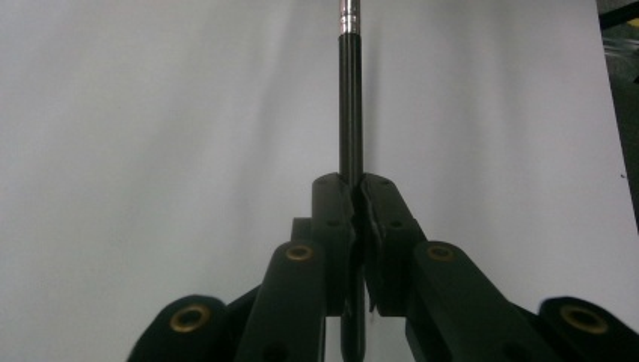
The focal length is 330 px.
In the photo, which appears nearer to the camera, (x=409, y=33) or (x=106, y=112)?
(x=106, y=112)

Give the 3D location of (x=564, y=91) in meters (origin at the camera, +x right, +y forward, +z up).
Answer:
(0.146, 0.193, 0.054)

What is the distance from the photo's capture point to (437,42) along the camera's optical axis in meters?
0.20

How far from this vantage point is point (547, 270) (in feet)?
0.49

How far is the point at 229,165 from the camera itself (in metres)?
0.16

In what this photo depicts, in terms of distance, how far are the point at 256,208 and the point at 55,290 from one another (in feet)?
0.29

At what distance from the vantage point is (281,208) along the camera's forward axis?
0.508ft

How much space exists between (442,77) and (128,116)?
177 mm

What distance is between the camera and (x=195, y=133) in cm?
17.0

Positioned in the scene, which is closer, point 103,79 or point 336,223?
point 336,223

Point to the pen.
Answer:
(350, 113)

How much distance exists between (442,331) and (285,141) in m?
0.13

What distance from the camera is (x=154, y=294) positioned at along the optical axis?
136 mm

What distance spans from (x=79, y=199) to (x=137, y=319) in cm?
6.4

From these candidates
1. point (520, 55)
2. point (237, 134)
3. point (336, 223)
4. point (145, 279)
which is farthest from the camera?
point (520, 55)

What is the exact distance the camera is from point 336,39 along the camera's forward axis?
0.20 metres

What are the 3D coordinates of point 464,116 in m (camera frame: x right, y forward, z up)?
(0.081, 0.182, 0.036)

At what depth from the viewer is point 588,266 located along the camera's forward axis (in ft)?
0.49
